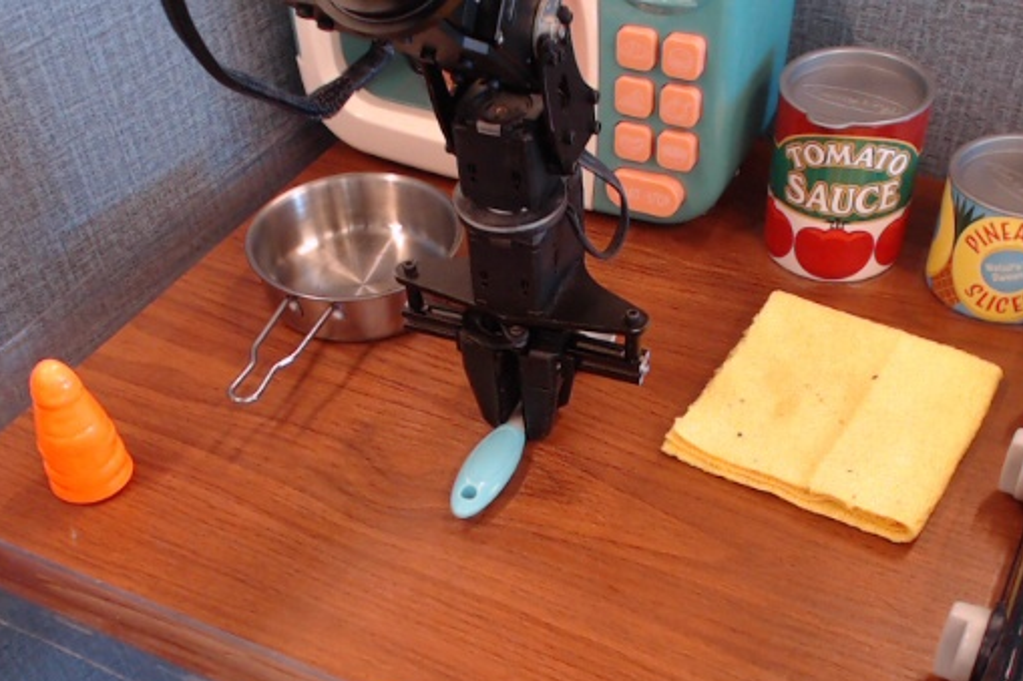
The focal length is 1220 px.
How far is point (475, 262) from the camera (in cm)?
44.3
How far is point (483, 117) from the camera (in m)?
0.400
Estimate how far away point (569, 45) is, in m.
0.388
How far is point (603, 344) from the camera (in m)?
0.468
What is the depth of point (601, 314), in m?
0.452
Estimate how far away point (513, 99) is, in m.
0.407
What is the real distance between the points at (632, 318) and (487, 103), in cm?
9.4
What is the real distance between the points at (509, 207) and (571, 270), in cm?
5.6
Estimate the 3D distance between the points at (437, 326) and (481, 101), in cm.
10.4
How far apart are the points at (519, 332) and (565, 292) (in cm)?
2.6
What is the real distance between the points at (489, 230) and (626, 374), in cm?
8.1
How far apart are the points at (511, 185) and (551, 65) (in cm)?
4.9
